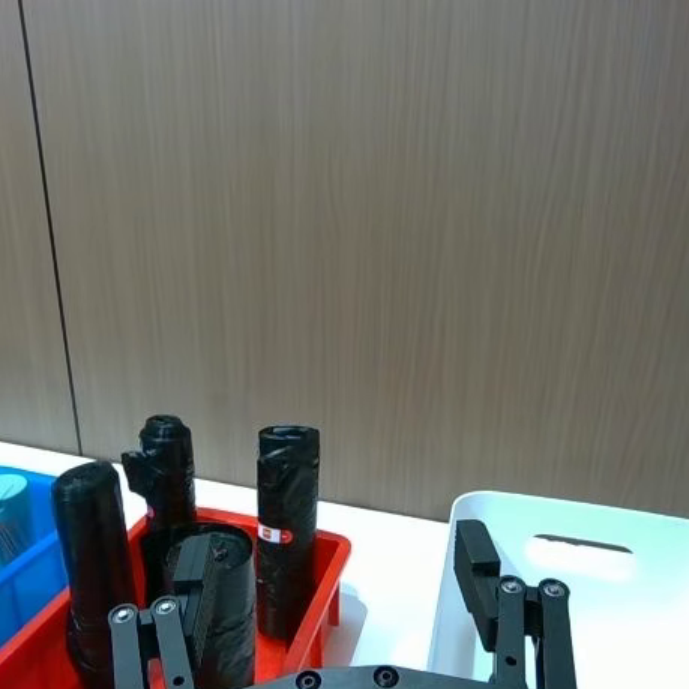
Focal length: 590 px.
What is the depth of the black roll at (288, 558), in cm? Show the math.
Real size ≈ 16.5 cm
Edge pixels: (288, 427), (288, 641)
Apparent size = 641 - 427 = 214 px
Depth = focal length × real size / apparent size = 590 × 16.5 / 214 = 45.5 cm
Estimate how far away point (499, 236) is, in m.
0.52
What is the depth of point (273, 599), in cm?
43.8
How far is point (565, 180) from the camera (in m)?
0.49
